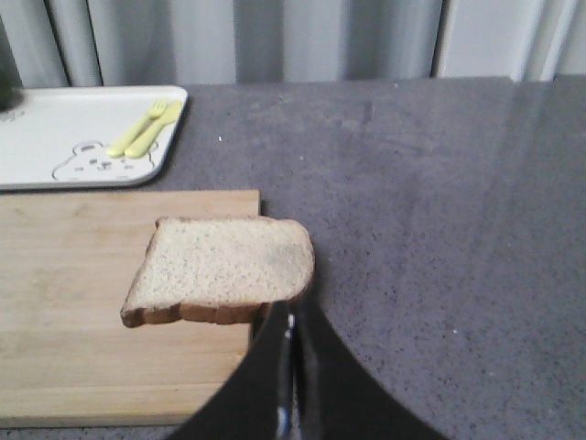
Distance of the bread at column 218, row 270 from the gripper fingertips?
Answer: about 242 millimeters
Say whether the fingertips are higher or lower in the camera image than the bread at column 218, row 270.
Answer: lower
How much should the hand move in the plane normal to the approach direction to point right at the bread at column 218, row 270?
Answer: left by 60 millimeters / down by 97 millimeters
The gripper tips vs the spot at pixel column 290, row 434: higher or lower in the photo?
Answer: higher
